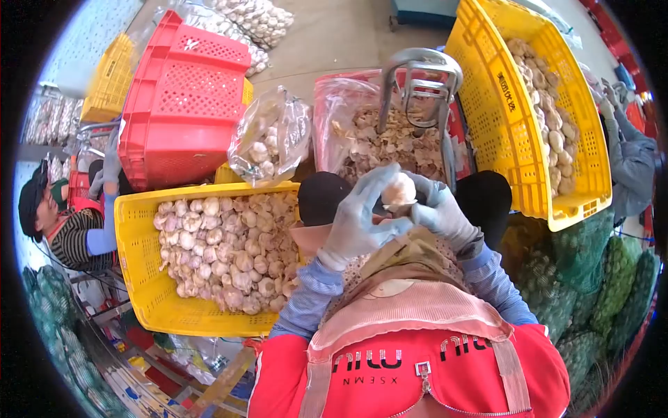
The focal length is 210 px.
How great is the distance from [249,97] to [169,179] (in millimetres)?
528

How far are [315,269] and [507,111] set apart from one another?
508 millimetres

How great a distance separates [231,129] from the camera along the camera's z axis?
45.6 centimetres

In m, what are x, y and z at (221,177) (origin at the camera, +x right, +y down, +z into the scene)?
(-0.413, -0.098, 0.640)

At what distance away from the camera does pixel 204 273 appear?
57.3 cm

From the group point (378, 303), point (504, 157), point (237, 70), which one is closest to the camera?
point (378, 303)

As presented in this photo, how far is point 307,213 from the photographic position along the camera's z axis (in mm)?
441

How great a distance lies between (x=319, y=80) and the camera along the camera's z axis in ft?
1.887

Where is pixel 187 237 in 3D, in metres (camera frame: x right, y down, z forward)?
(-0.474, 0.096, 0.521)

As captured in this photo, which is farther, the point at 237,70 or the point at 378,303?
the point at 237,70

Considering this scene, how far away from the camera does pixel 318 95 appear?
0.567m

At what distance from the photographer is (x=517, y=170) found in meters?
0.343

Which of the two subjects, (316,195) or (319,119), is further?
(319,119)

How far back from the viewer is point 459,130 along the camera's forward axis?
0.539m

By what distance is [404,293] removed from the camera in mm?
328

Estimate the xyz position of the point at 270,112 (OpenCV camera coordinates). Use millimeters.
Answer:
(-201, -259, 528)

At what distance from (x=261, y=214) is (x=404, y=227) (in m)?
0.459

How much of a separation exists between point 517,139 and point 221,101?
0.679 meters

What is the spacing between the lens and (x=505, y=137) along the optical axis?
36.7 centimetres

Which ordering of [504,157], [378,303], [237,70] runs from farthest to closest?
[237,70], [504,157], [378,303]

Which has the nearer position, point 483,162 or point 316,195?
point 316,195

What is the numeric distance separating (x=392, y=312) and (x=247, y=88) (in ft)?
3.375

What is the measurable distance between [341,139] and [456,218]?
42.9 cm
